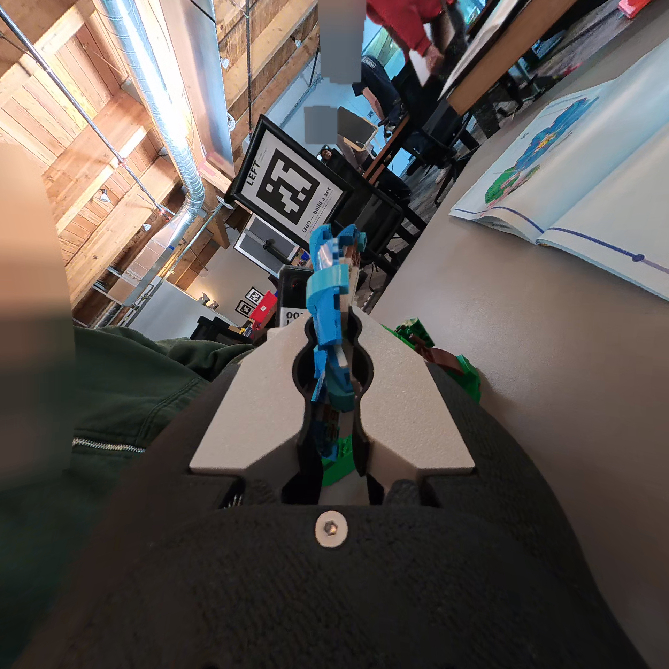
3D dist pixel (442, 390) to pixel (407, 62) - 278.6 cm
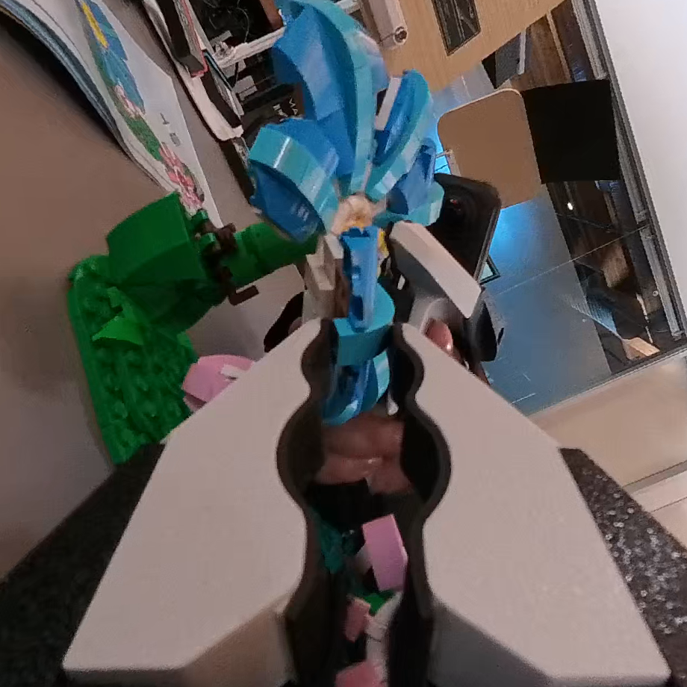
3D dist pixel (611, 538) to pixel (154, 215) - 14.1 cm
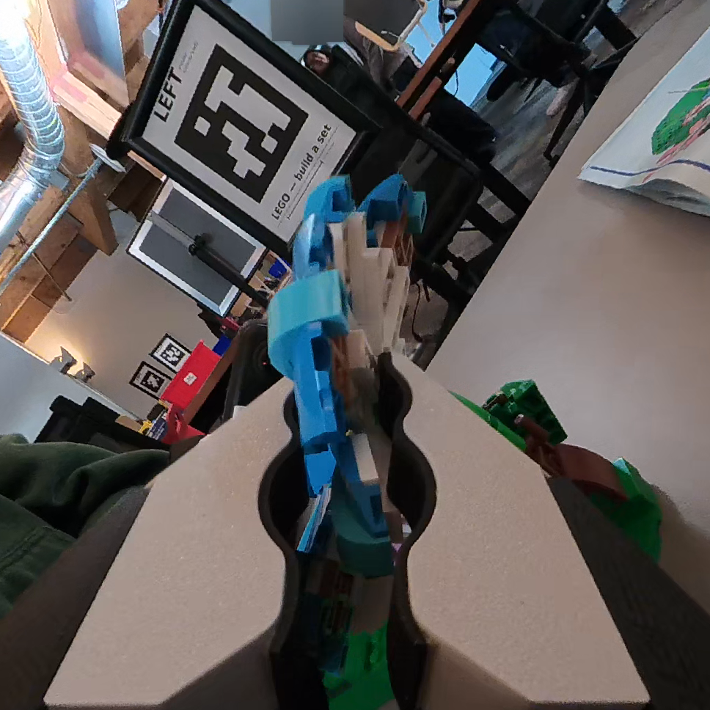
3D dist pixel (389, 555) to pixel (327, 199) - 7.8 cm
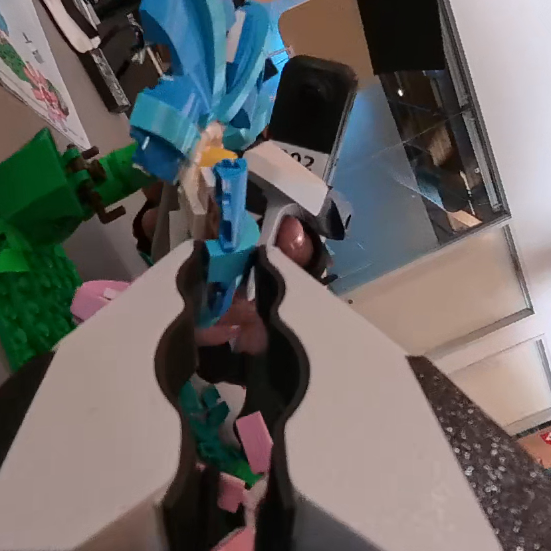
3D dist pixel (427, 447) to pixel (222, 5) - 12.9 cm
